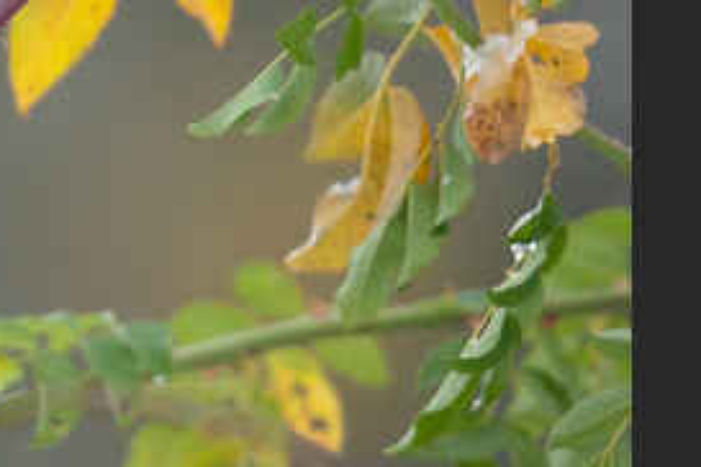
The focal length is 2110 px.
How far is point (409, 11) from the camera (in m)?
0.601
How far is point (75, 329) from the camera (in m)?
0.654
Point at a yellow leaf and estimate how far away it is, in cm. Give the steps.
Position in the image: (368, 188)
Edge pixels: (314, 270), (417, 101)
Size in the image = √((417 - 314)² + (270 - 101)²) = 198 px
Actual size ≈ 5.6 cm
Depth = focal length × actual size / size in the image = 2110 × 5.6 / 198 = 59.7 cm
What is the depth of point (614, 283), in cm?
69.7
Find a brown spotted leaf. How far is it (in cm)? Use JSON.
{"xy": [60, 26], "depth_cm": 62.1}
